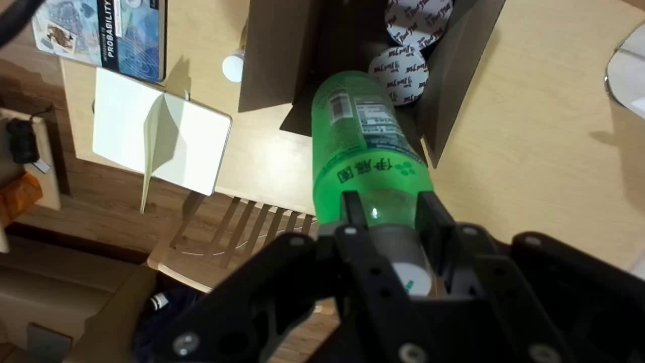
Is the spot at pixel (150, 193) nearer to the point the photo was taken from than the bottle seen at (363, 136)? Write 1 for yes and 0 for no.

0

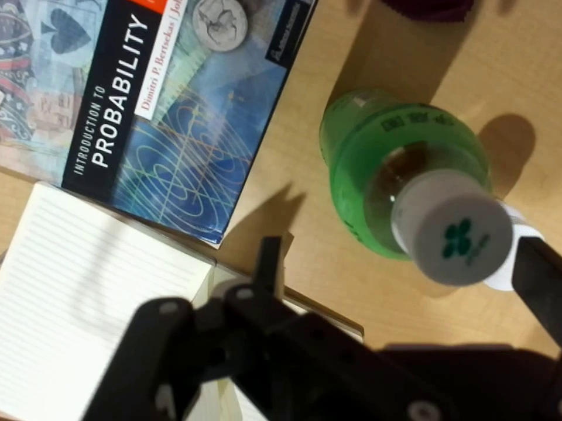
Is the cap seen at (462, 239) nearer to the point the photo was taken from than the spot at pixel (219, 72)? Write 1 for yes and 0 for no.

1

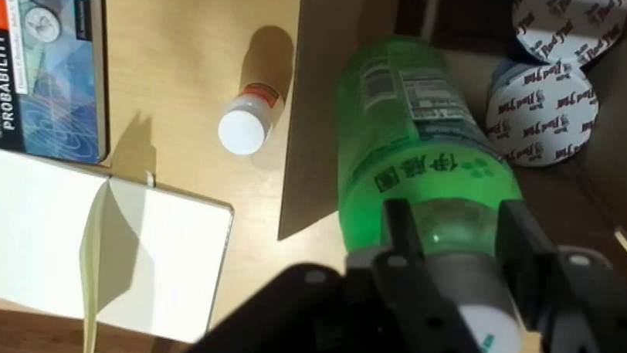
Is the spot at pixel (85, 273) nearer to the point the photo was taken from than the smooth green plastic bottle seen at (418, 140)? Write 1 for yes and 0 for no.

0

